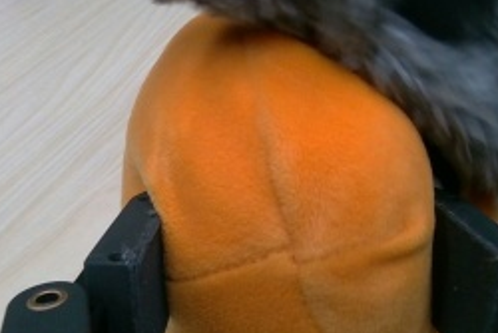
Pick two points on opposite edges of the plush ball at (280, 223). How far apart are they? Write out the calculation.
Real span ≈ 5.0 cm
Opposite edges: (167, 241), (433, 201)
Span in the image = √((433 − 167)² + (241 − 201)²) = 269 px
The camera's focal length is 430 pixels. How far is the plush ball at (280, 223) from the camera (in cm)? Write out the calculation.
Distance from the camera = focal length × real span ÷ span in the image = 430 × 5.0 ÷ 269 = 8.0 cm
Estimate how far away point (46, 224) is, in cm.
23.0
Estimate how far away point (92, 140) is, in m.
0.272
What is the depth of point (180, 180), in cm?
8.2
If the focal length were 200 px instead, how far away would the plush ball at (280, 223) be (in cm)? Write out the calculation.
Distance from the camera = focal length × real span ÷ span in the image = 200 × 5.0 ÷ 269 = 3.7 cm
